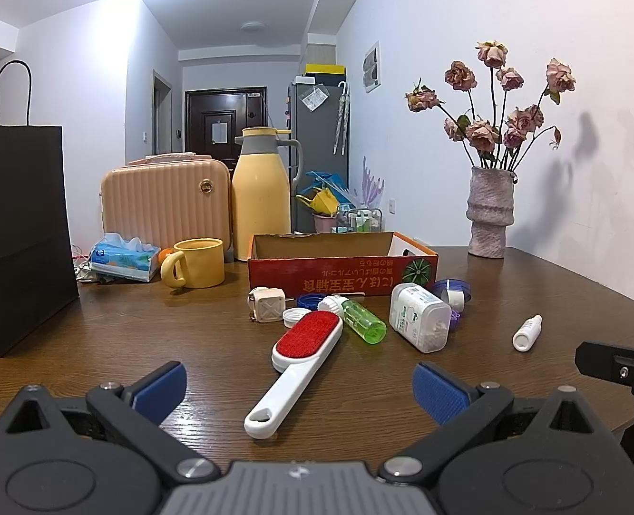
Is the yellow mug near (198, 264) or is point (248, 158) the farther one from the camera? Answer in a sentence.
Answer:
When the yellow mug near (198, 264) and point (248, 158) are compared by camera distance, the farther is point (248, 158).
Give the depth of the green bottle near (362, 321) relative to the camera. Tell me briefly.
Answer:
The depth of the green bottle near (362, 321) is 449 millimetres.
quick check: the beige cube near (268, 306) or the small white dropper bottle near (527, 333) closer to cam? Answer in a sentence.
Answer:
Of the beige cube near (268, 306) and the small white dropper bottle near (527, 333), nearest the camera position is the small white dropper bottle.
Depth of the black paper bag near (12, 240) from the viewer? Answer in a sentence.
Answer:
The distance from the camera to the black paper bag near (12, 240) is 383 millimetres.
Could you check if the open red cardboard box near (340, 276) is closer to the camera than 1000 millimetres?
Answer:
Yes
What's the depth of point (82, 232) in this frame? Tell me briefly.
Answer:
Along the camera's viewing axis, point (82, 232) is 2648 millimetres out.
